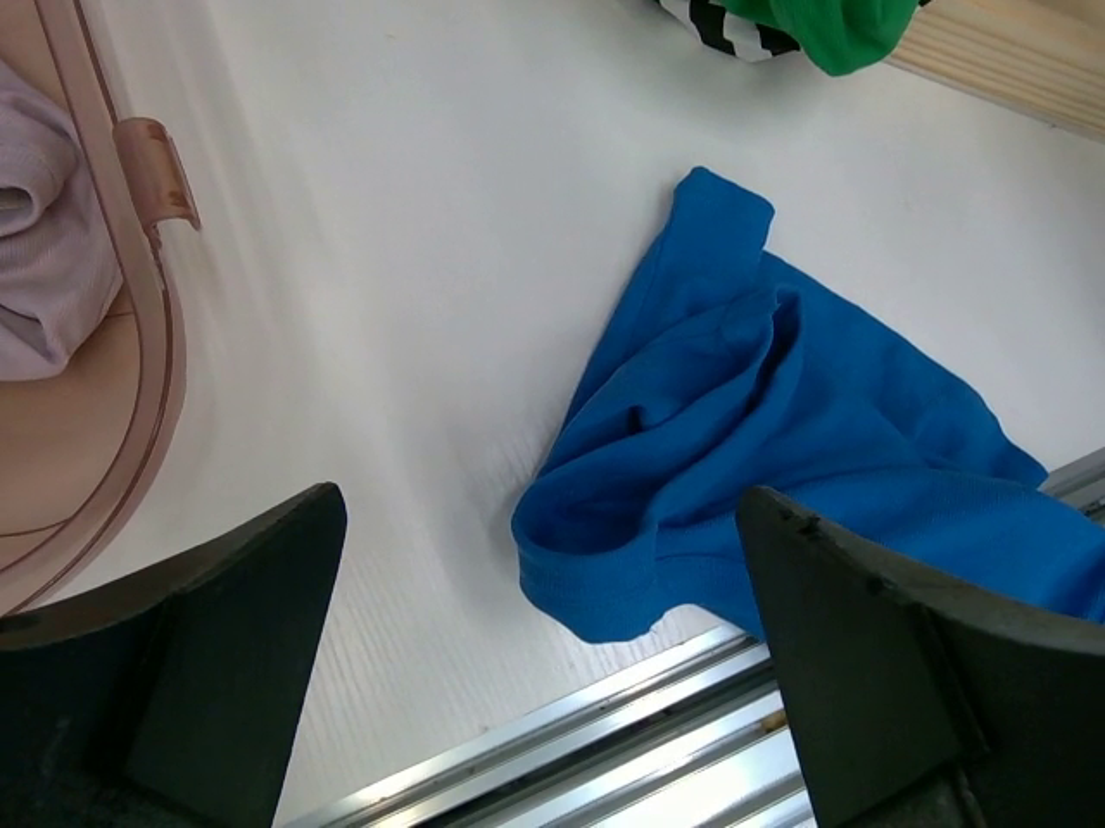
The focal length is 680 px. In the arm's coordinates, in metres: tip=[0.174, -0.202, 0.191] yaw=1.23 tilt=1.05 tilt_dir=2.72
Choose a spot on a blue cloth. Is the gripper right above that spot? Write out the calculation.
Blue cloth: pixel (734, 378)
Going straight down, the gripper lands at: (495, 524)
Gap right in the image ≈ 0.105 m
Gap up in the image ≈ 0.067 m
Image right, in the arm's axes = (cos(yaw), sin(yaw)) = (cos(1.23), sin(1.23)) = (0.334, 0.942)
Image up, in the arm's axes = (-sin(yaw), cos(yaw)) = (-0.942, 0.334)
Move = gap right × image right + gap up × image up = 0.105 × (0.334, 0.942) + 0.067 × (-0.942, 0.334) = (-0.028, 0.121) m
New position = tip + move = (0.174, -0.202) + (-0.028, 0.121) = (0.146, -0.081) m
Distance to move = √((-0.028)² + 0.121²) = 0.124 m
Lined up (within 0.02 m)? 0.124 ≥ 0.02, so no
